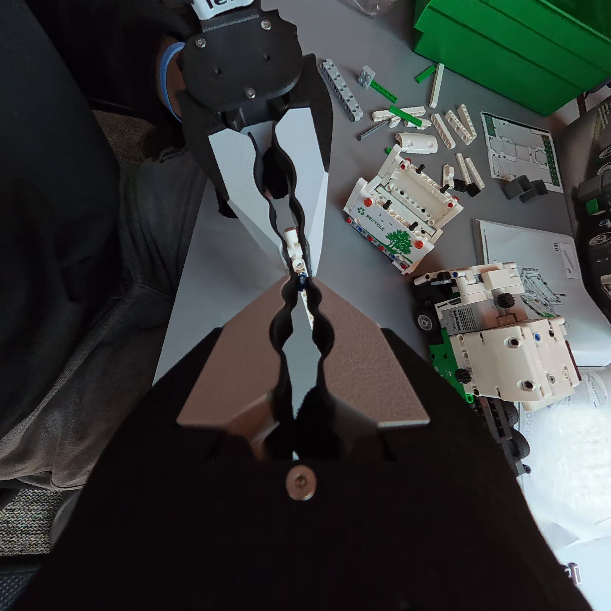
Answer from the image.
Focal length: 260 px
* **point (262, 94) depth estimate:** 15.2 centimeters
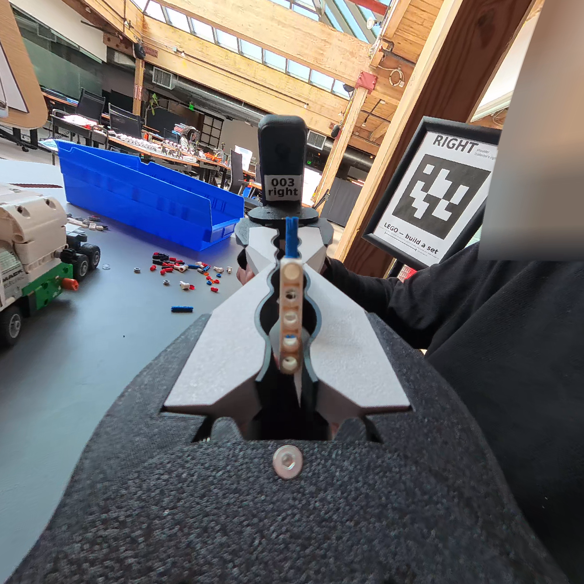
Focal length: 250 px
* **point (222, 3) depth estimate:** 413.0 centimeters
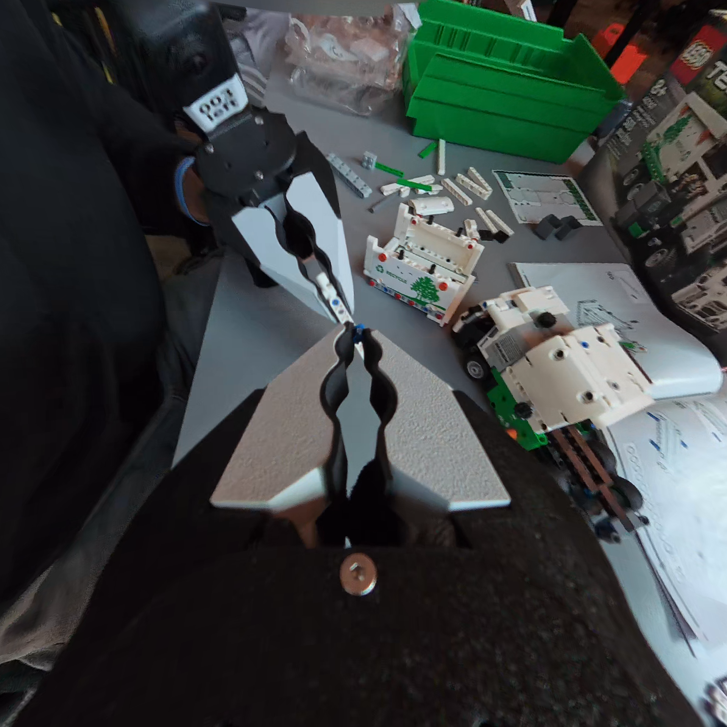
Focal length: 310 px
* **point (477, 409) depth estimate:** 8.8 centimeters
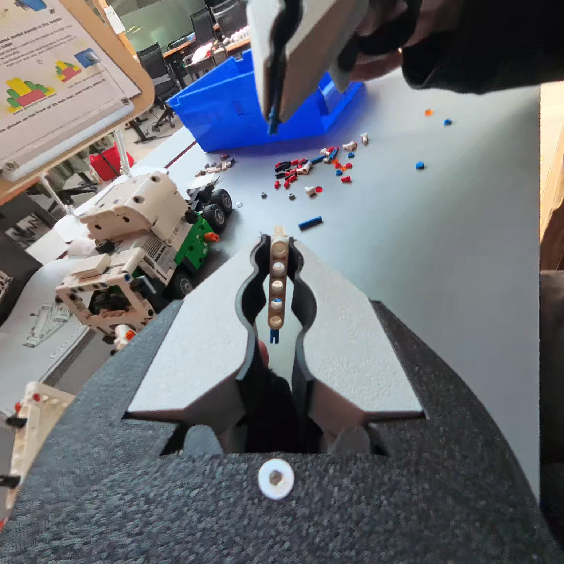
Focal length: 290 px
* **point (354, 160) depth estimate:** 34.1 centimeters
